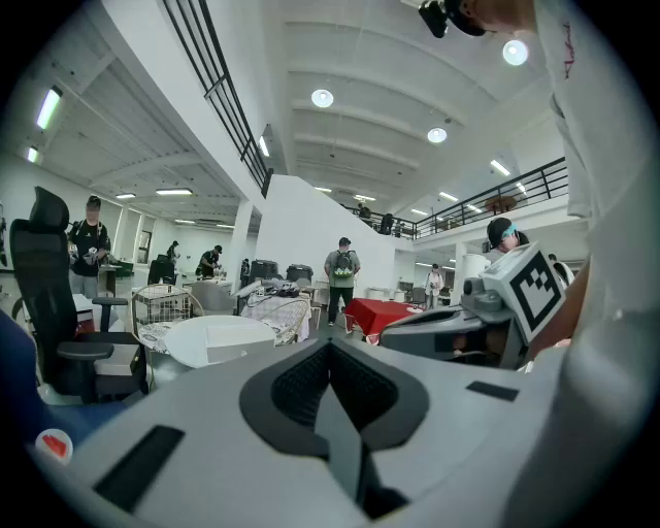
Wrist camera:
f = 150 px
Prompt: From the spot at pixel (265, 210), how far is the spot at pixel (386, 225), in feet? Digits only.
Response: 15.3

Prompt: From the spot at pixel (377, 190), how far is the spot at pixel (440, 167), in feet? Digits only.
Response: 10.6

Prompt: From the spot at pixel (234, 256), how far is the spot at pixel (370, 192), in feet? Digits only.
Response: 23.9

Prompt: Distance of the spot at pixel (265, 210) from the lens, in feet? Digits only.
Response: 13.5

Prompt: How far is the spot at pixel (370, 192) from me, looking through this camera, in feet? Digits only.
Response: 25.4

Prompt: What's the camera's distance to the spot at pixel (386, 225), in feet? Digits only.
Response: 20.3

